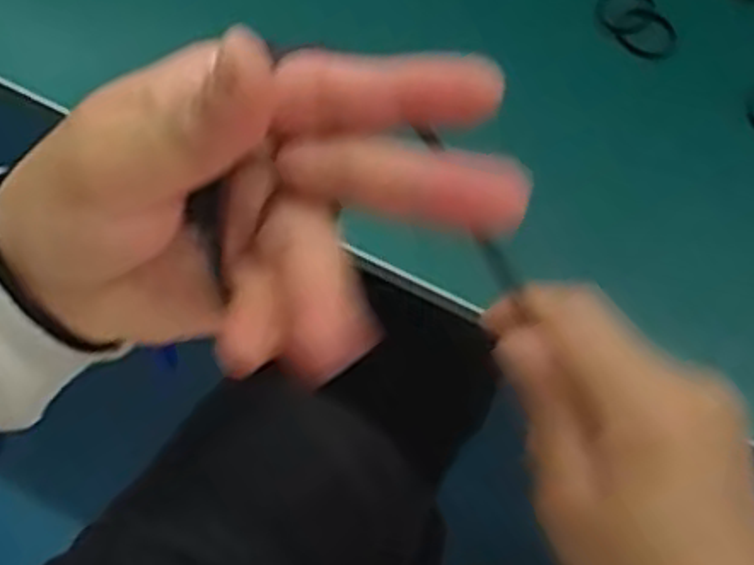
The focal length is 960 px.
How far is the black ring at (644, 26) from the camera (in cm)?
44.9
